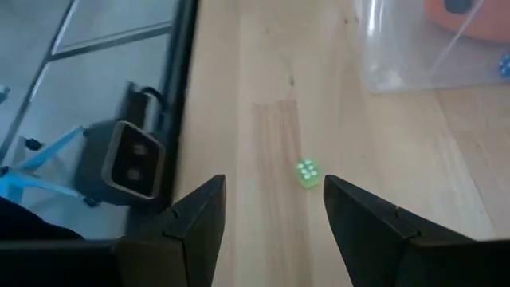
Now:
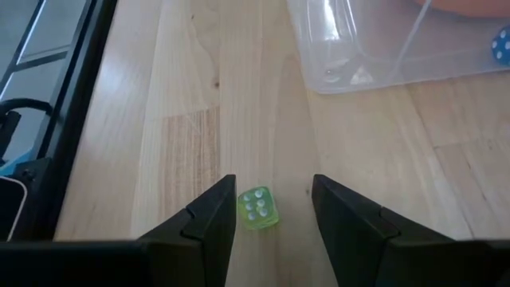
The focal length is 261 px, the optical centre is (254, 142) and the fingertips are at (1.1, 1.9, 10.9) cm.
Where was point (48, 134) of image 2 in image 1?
[161, 116]
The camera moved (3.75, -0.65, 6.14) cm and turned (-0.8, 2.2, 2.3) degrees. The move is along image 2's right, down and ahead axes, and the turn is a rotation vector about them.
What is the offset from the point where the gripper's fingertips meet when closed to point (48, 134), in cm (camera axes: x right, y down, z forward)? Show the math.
In image 1: (161, 116)
Lens distortion: small
Corrected for the turn = (161, 116) rotated by (0.8, -2.2, -2.3) degrees = (148, 116)
Disparity in x = 148 - 48 = 100 px
Pixels from centre = 148 - 254 = -106 px
Depth = (focal length · move right - pixels from centre · move ahead) / disparity = (261 · 3.75 - (-106) · 6.14) / 100 = (978.75 - (-650.84)) / 100 = 1629.59 / 100 = 16.3 cm
Right of the camera ≈ -13.1 cm
Down from the camera ≈ -0.5 cm
From the fingertips = (right, down, depth) - fingertips = (-13.1, -0.5, 16.3) - (1.1, 1.9, 10.9) = (-14.2, -2.4, 5.4) cm
If I closed now, would that point be between the fingertips? no
